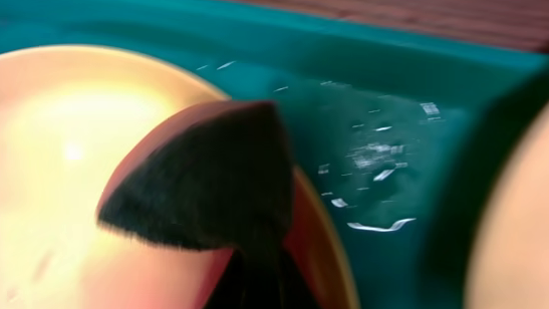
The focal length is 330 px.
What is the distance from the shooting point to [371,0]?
0.12 meters

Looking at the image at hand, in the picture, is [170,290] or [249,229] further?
[170,290]

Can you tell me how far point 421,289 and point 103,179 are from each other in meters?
0.12

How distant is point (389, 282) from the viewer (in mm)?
114

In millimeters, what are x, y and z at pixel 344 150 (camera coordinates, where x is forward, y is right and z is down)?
(115, 24, -1)

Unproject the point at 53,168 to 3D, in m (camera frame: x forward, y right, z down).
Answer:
(0.125, -0.088, 0.005)

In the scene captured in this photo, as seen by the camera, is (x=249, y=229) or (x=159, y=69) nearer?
(x=249, y=229)

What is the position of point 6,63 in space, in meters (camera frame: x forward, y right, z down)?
(0.115, -0.100, -0.034)

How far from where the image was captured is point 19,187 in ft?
0.41

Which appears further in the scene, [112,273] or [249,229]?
[112,273]

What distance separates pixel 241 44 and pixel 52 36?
0.08 m

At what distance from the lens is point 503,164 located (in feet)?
0.36

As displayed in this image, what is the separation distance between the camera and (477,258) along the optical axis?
9.8 cm

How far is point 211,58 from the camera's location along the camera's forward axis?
12.0 cm

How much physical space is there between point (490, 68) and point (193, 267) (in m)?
0.12

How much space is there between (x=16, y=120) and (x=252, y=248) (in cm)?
11.0

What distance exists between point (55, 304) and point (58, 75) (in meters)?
0.09

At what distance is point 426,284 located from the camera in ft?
0.37

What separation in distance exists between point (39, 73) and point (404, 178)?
0.14 meters

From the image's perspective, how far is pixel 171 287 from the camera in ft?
0.40

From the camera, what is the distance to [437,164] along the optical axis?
0.366 feet
